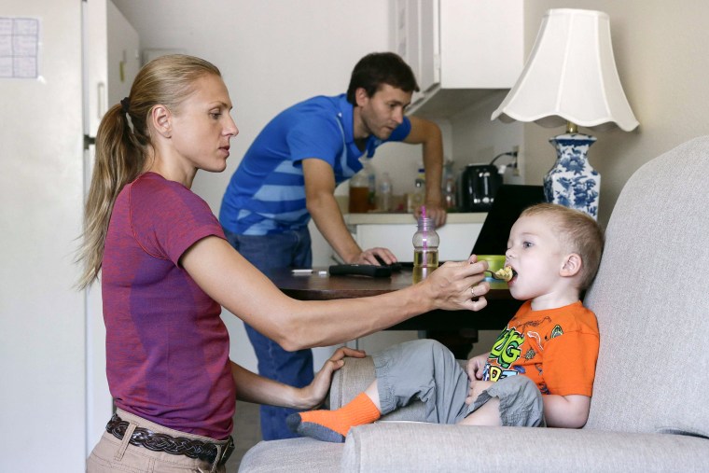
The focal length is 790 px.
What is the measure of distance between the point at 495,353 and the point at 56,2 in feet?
6.94

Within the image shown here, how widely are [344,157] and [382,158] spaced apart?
168 cm

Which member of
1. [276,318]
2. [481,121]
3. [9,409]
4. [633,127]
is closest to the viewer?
[276,318]

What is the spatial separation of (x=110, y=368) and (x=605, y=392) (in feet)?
2.56

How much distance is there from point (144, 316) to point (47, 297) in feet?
5.78

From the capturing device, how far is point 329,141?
248 centimetres

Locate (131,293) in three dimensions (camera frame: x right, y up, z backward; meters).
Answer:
(-0.35, -0.09, -1.25)

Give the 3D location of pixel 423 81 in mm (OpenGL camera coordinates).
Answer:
(288, 651, -3330)

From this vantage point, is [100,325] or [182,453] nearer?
[182,453]

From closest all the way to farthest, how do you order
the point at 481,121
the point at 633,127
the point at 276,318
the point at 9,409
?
the point at 276,318 < the point at 633,127 < the point at 9,409 < the point at 481,121

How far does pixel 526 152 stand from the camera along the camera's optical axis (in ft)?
10.1

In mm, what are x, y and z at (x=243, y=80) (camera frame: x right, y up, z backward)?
(-582, 820, -4168)

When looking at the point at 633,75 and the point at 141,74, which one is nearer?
the point at 141,74

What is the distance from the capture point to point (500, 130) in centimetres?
339

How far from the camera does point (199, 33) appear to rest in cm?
415

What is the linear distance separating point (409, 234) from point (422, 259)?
1.04m

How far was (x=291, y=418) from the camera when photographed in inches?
54.6

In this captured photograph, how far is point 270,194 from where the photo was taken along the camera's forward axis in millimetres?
2670

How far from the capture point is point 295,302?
121 centimetres

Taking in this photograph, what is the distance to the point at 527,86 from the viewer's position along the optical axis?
2.04 m

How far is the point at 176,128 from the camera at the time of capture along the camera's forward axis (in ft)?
4.44

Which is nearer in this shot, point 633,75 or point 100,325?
point 633,75

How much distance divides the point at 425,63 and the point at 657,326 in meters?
2.27
